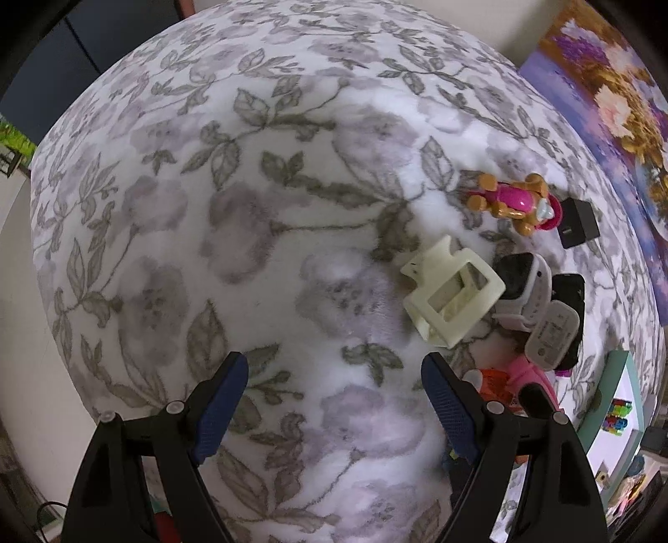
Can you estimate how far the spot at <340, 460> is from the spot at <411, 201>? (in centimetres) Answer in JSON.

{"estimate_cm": 16.7}

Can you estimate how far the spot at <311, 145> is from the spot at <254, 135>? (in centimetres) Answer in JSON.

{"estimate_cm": 4.3}

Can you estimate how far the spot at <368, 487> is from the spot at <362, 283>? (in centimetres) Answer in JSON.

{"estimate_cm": 13.0}

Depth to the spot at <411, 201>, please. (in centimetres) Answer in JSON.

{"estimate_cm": 15.4}

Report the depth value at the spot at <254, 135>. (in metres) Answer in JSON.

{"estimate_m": 0.155}

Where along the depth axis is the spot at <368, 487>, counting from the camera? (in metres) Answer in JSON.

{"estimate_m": 0.125}

